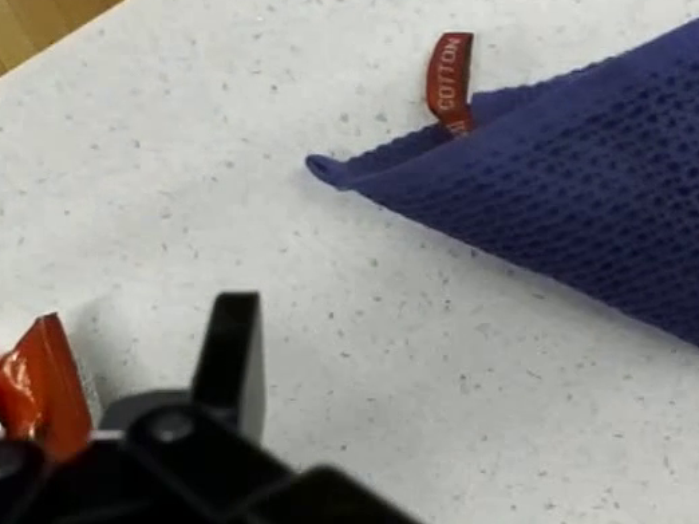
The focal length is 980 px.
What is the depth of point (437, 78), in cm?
30.3
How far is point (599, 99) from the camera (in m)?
0.280
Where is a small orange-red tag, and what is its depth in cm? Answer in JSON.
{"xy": [449, 60], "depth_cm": 30.1}
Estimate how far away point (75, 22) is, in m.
1.277
